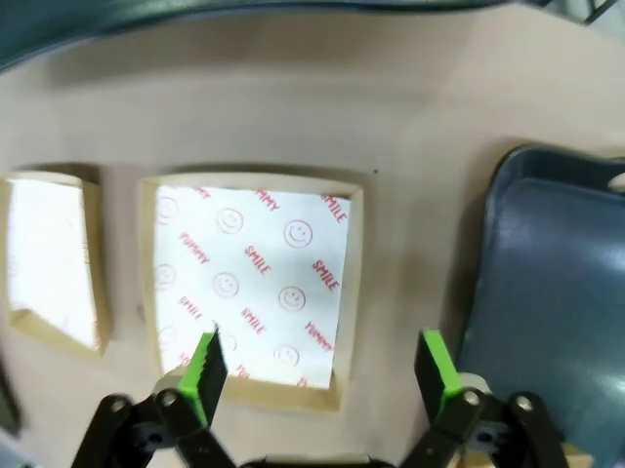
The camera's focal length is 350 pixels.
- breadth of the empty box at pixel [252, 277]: 14.0 centimetres
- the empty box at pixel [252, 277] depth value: 22.6 centimetres
